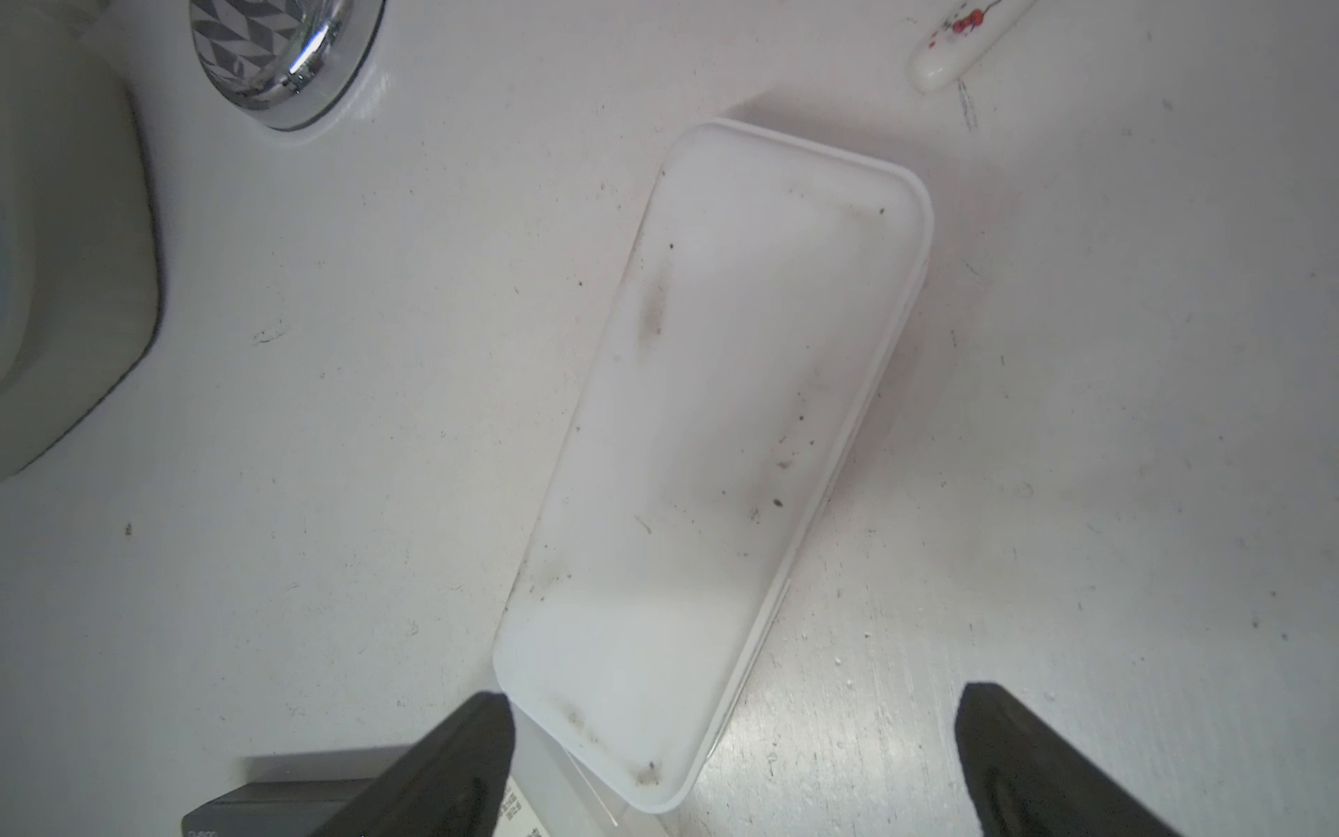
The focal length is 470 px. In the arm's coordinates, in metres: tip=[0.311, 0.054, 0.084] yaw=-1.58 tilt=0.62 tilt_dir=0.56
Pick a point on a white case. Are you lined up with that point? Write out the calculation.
White case: pixel (710, 448)
Where the gripper would land if lowered vertically: (765, 618)
Error right in the picture ≈ -0.017 m
Error up in the picture ≈ 0.048 m
Picture right, in the arm's axes = (cos(yaw), sin(yaw)) = (cos(-1.58), sin(-1.58)) = (-0.009, -1.000)
Picture up, in the arm's axes = (-sin(yaw), cos(yaw)) = (1.000, -0.009)
Move = error right * picture right + error up * picture up = -0.017 * (-0.009, -1.000) + 0.048 * (1.000, -0.009) = (0.048, 0.017) m
New position = tip + move = (0.311, 0.054) + (0.048, 0.017) = (0.359, 0.071) m
Distance to move = sqrt(0.048^2 + 0.017^2) = 0.051 m
Lined up (within 0.02 m)? 0.051 >= 0.02, so no
